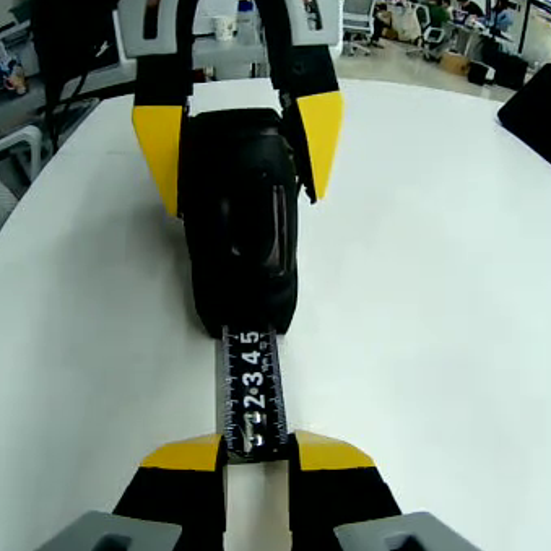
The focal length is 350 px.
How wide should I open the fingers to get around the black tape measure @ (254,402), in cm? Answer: 2.2
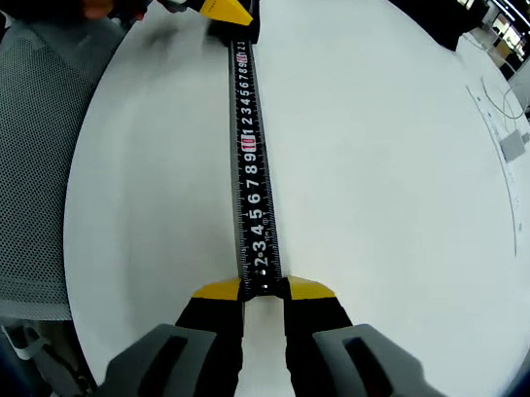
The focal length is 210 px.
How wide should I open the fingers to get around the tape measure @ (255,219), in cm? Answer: 2.3
